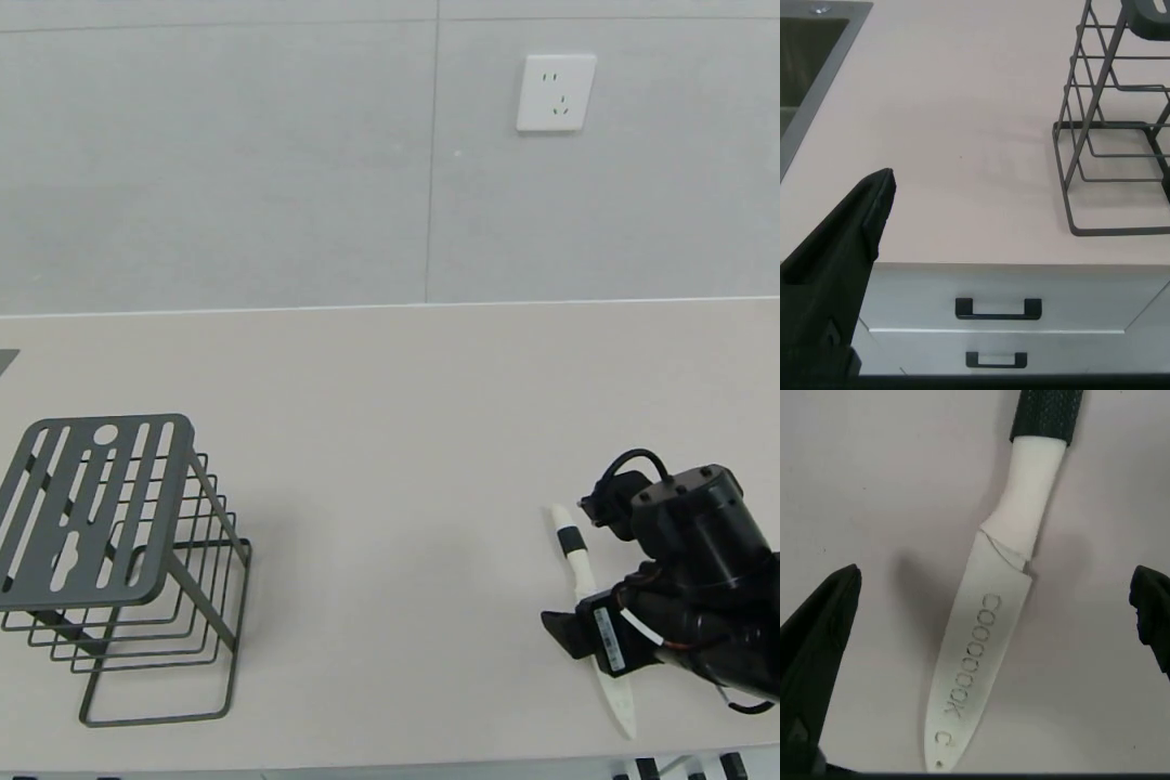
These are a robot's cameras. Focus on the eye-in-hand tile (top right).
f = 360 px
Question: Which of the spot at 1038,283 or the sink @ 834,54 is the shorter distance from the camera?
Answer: The spot at 1038,283

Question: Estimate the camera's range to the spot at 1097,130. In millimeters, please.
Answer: Approximately 445 millimeters

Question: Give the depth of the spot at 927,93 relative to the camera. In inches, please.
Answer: Approximately 19.7 inches

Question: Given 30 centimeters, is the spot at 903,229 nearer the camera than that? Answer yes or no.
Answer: No

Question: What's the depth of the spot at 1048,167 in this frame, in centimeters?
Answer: Approximately 40.5 centimeters

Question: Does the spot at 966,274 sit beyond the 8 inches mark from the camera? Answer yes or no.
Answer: Yes

